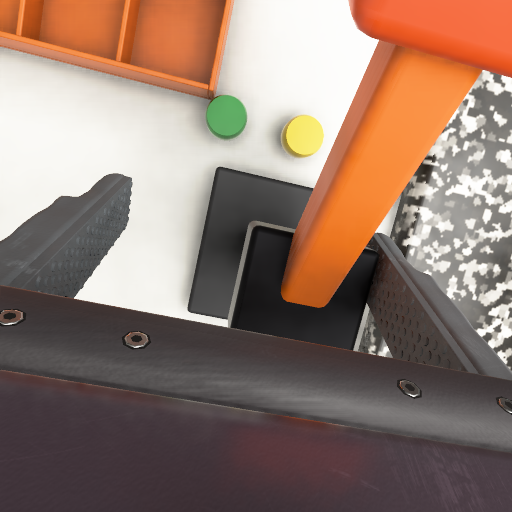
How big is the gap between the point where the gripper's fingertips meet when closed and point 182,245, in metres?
0.097

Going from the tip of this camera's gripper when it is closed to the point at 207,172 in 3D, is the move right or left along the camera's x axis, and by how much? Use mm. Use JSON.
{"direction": "left", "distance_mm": 29}

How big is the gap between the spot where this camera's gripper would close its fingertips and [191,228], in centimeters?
9.3

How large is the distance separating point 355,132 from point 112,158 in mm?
194

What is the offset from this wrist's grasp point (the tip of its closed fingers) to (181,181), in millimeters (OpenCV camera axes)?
(-47, -37, 77)

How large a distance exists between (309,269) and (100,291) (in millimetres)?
178

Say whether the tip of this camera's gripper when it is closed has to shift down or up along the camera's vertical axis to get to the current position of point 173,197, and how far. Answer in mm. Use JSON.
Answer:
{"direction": "up", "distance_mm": 26}

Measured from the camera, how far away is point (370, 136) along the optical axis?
0.105 meters

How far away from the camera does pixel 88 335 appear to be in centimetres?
6.5

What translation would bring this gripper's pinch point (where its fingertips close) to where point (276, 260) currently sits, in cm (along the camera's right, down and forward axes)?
(1.2, 1.5, -2.3)

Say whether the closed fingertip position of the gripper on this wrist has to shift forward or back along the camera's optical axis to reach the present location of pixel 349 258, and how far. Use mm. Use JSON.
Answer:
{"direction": "back", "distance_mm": 43}

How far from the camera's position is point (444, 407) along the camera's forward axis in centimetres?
7.1

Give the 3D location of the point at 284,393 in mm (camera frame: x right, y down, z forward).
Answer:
(5, 23, 65)

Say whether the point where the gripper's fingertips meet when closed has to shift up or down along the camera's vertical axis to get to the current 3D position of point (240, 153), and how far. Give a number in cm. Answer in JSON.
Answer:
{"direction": "up", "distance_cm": 5.5}

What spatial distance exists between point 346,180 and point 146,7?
0.655 ft

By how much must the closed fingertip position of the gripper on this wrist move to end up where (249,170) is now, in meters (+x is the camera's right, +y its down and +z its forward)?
(-0.001, -0.045, 0.080)

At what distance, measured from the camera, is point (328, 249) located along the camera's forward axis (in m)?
0.140

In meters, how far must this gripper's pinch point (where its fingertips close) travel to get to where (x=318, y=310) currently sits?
0.050

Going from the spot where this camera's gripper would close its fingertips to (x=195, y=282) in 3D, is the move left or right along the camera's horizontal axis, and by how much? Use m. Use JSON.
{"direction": "left", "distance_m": 0.037}

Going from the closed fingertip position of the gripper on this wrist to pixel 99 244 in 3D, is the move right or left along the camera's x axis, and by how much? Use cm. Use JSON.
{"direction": "left", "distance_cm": 5.3}
